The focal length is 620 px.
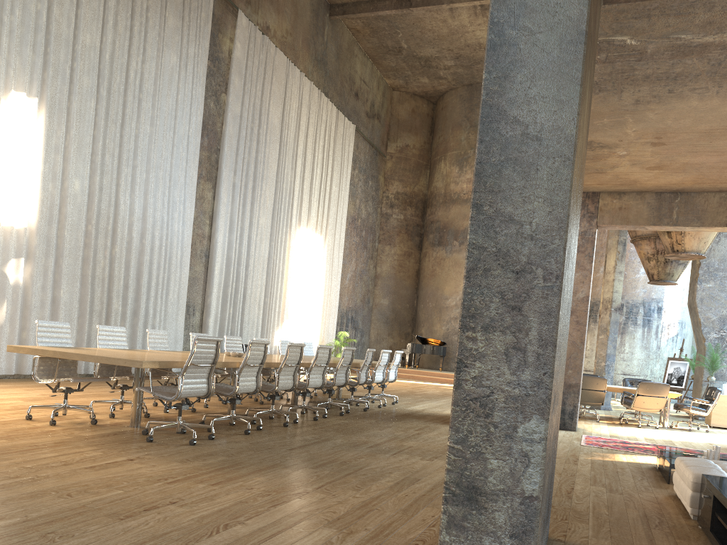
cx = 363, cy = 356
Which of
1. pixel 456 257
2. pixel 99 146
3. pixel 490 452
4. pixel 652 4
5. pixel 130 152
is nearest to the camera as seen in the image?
pixel 490 452

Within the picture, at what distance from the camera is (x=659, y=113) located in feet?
22.1

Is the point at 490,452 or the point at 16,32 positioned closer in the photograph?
the point at 490,452

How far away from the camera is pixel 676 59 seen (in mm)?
5534

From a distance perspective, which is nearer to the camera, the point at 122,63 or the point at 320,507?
the point at 320,507

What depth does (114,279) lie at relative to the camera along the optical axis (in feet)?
38.4

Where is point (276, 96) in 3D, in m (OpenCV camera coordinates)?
(-2.32, -6.96, 16.66)

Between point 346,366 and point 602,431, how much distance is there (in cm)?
446

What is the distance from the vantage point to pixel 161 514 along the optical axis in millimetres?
3577

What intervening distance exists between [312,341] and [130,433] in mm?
14135

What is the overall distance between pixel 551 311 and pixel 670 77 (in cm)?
443

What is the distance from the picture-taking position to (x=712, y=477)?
443 centimetres

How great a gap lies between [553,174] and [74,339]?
10.2m

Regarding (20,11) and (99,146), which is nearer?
(20,11)

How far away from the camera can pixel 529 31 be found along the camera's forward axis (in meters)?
2.84

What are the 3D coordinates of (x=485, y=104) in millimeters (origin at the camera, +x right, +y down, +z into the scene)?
(566, -1173, 2901)

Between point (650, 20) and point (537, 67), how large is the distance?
293 cm

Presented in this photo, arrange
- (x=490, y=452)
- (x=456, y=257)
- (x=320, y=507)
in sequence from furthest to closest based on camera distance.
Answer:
1. (x=456, y=257)
2. (x=320, y=507)
3. (x=490, y=452)

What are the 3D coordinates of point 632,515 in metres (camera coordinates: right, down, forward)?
(2.00, 1.18, 4.63)

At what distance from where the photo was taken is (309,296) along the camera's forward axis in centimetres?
1979

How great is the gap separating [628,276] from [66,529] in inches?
875

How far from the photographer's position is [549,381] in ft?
9.14

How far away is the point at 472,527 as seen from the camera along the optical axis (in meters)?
2.90
